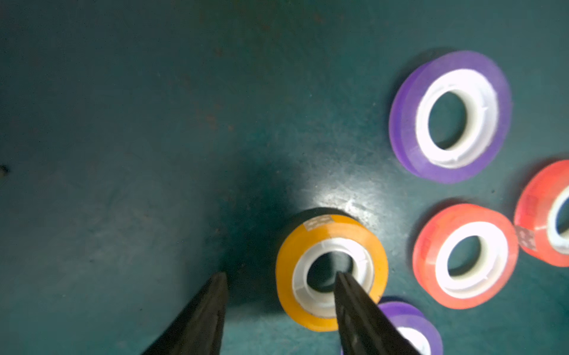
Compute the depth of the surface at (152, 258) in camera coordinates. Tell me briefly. From the lens, the surface at (152, 258) is about 8.9 cm away.
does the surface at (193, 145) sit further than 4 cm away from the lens yep
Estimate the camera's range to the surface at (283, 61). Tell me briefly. Seen from the camera, the surface at (283, 61) lies at a depth of 8.0 cm.
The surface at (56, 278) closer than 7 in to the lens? yep
